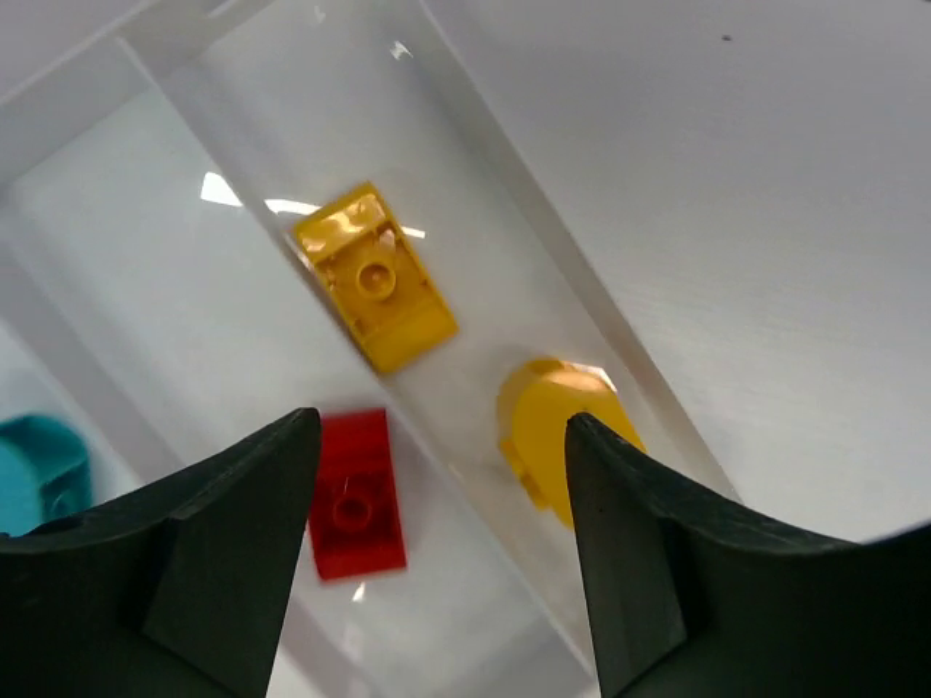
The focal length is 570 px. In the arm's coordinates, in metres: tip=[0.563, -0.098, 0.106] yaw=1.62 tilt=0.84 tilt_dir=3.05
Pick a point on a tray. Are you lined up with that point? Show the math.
Tray: at (160, 277)
Spot straight below the gripper: (421, 396)
Error right in the image ≈ -0.088 m
Error up in the image ≈ 0.041 m
Image right, in the arm's axes = (cos(yaw), sin(yaw)) = (cos(1.62), sin(1.62)) = (-0.049, 0.999)
Image up, in the arm's axes = (-sin(yaw), cos(yaw)) = (-0.999, -0.049)
Move = error right × image right + error up × image up = -0.088 × (-0.049, 0.999) + 0.041 × (-0.999, -0.049) = (-0.037, -0.090) m
Goal = tip + move = (0.563, -0.098) + (-0.037, -0.090) = (0.526, -0.188) m
Distance to move = √((-0.037)² + (-0.090)²) = 0.097 m
Lined up (within 0.02 m)? 0.097 ≥ 0.02, so no
